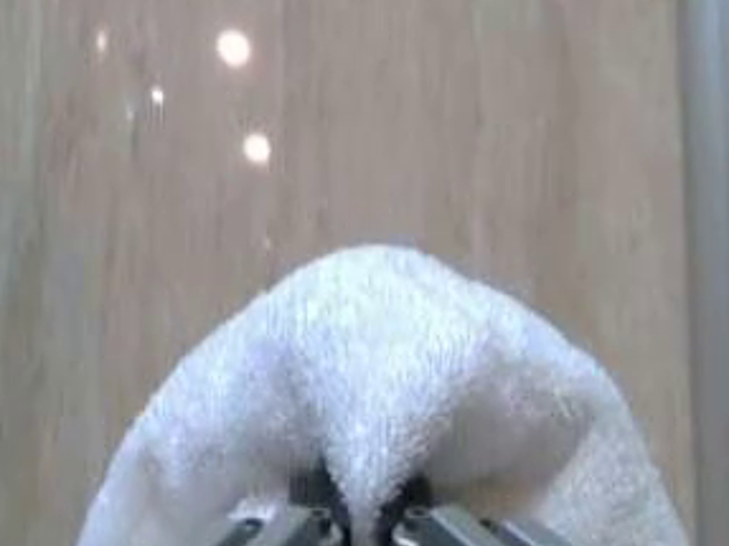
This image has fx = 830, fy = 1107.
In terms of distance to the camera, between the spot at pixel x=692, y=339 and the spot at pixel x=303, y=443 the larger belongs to the spot at pixel x=692, y=339.
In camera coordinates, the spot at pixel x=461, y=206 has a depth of five hundred thirty-nine millimetres.
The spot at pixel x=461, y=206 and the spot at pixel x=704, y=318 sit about one hundred sixty-one millimetres from each other.
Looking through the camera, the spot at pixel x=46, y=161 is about five hundred eighteen millimetres away.
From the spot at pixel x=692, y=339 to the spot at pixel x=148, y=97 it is three hundred seventy millimetres.
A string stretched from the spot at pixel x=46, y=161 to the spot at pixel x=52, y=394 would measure one hundred thirteen millimetres.
